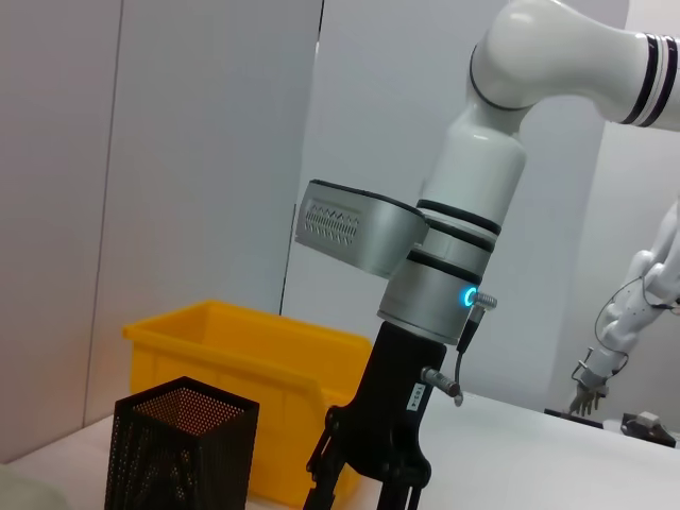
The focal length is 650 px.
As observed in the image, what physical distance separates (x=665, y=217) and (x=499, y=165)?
6.878ft

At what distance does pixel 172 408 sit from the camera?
489 millimetres

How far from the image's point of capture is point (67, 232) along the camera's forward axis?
0.555 m

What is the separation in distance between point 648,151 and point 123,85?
7.248 feet

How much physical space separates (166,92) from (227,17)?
13.4 cm

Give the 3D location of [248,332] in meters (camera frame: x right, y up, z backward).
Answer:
(-0.087, -0.076, -0.664)

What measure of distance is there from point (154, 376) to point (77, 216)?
15.4 centimetres

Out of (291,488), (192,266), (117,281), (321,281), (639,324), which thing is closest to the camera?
(291,488)

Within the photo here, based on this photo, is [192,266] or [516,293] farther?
[516,293]

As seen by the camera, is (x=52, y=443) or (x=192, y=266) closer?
(x=52, y=443)

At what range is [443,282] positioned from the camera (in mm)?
388

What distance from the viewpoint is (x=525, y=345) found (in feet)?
2.937

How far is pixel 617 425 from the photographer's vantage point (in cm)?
215.1

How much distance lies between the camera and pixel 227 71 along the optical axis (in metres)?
0.734

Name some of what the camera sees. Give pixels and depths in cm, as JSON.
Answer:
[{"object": "pen holder", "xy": [182, 447], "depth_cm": 41.1}, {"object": "trash can", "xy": [245, 340], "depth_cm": 66.5}]

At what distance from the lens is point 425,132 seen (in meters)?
0.903

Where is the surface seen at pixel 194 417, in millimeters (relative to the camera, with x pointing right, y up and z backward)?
(-104, -120, -491)

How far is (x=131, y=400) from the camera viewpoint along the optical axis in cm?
44.6
